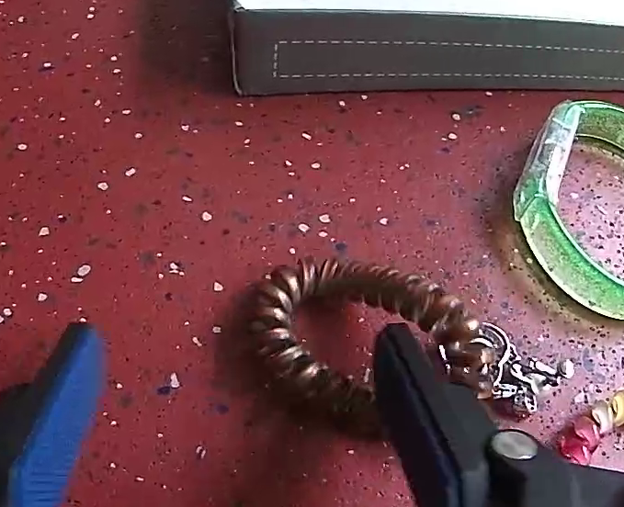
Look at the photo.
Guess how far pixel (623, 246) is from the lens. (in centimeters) Pixel (623, 246) sits about 16.4 cm away.
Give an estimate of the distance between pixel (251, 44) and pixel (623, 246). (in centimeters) Roughly 13.3 cm.
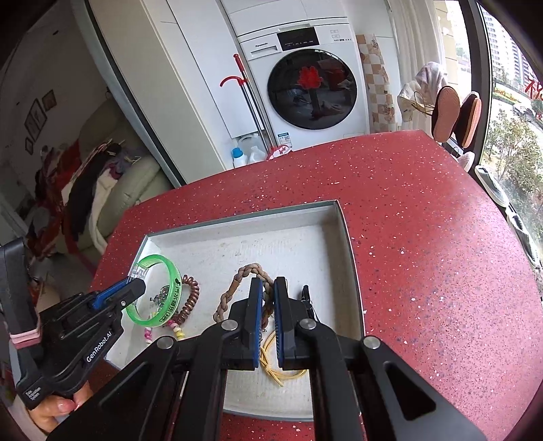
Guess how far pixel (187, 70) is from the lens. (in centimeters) Pixel (187, 70) sits about 73.0 cm away.
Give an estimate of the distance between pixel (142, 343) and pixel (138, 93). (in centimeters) Roughly 102.1 cm.
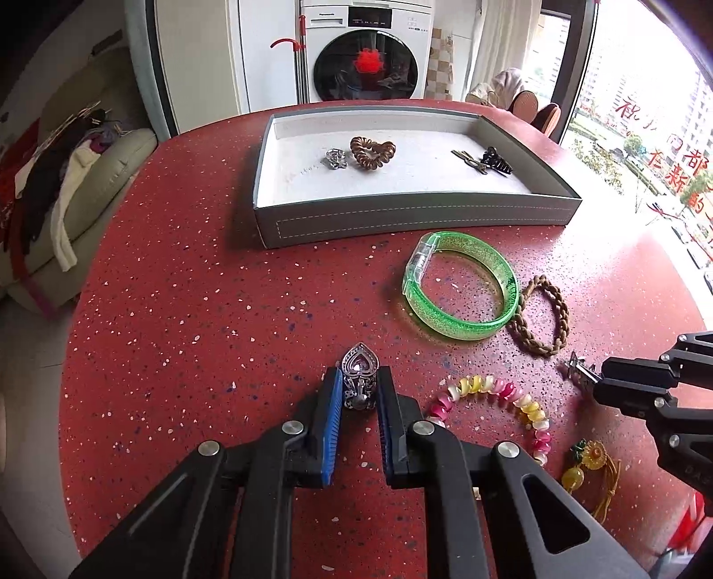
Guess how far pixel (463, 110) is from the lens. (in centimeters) Pixel (463, 110) sits about 40.8 cm away.
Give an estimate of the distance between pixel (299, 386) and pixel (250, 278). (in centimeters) Roughly 7.8 cm.
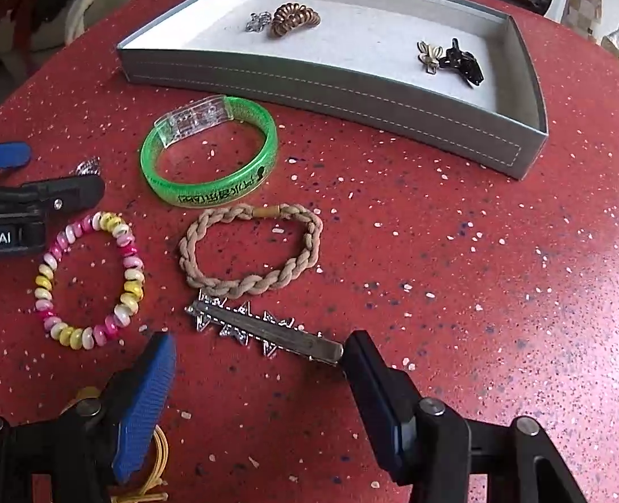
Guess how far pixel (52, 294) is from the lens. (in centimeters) Pixel (52, 294) sits about 13.7 cm away.
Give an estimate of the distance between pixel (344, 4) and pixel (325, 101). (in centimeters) Roughly 20.4 cm.
